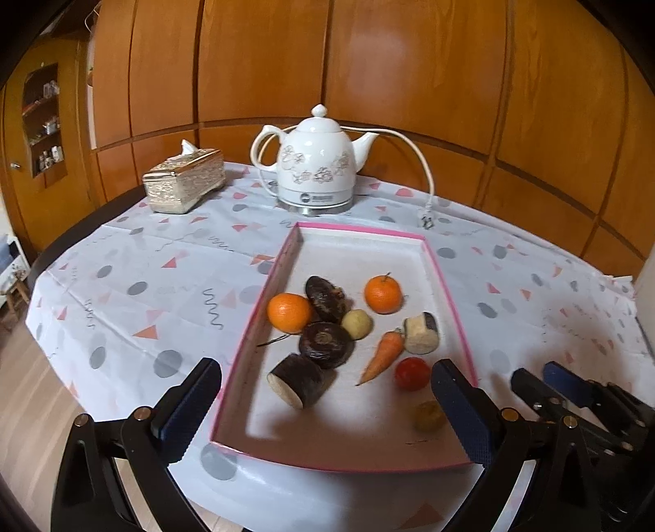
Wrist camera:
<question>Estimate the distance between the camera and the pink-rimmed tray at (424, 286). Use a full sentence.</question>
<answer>The photo places the pink-rimmed tray at (424, 286) at a depth of 11.7 inches.</answer>
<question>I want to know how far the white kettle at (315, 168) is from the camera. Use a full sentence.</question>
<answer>Measured from the camera, the white kettle at (315, 168) is 15.2 inches away.</answer>
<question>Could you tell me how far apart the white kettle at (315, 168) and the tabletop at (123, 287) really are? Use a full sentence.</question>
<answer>distance from the white kettle at (315, 168) to the tabletop at (123, 287) is roughly 13.7 inches</answer>
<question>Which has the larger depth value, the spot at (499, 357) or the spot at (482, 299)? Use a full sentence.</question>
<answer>In terms of distance to the camera, between the spot at (499, 357) and the spot at (482, 299) the larger belongs to the spot at (482, 299).</answer>
